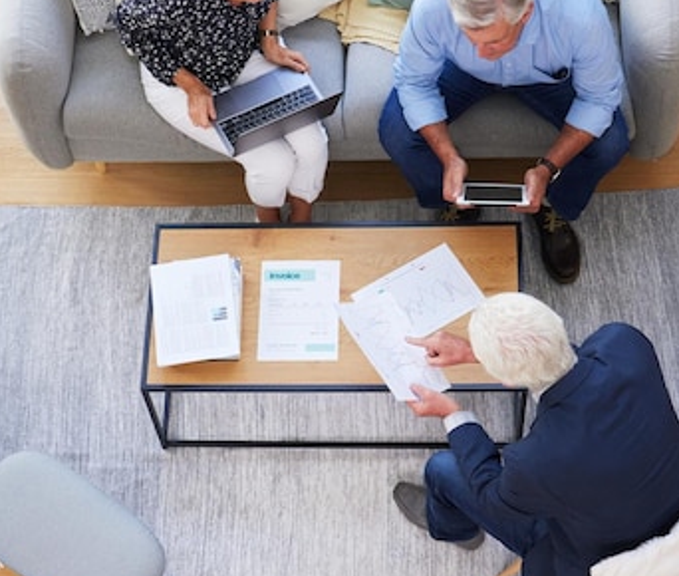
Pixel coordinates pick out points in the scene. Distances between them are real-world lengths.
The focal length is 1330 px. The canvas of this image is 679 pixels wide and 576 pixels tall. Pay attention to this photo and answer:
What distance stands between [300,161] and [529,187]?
0.58 m

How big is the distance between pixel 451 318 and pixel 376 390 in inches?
9.3

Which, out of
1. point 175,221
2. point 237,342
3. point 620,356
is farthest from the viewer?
point 175,221

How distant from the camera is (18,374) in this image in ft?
11.2

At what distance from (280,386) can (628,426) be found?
0.83 m

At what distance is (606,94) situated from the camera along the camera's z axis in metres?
3.06

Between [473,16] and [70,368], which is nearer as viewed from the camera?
[473,16]

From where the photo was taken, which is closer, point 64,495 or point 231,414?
point 64,495

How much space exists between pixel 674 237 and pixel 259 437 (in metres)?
1.20

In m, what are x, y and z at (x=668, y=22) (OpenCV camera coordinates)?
(0.77, -0.62, 3.09)

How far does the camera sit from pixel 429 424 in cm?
328

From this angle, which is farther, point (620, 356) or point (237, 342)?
point (237, 342)

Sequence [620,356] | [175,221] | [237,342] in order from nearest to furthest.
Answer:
[620,356] < [237,342] < [175,221]

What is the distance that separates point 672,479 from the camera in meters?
2.43

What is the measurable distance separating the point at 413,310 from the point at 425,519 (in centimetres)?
52

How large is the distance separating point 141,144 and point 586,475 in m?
1.56

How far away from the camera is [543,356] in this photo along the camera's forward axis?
7.90 ft

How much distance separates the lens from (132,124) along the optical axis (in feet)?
10.9

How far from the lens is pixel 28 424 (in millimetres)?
3339

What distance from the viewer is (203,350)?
292cm

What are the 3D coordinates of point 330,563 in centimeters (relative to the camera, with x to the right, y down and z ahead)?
(-2, 64, 312)

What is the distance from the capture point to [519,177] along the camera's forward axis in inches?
141

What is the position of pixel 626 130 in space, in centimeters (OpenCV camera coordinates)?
(70, -39, 323)
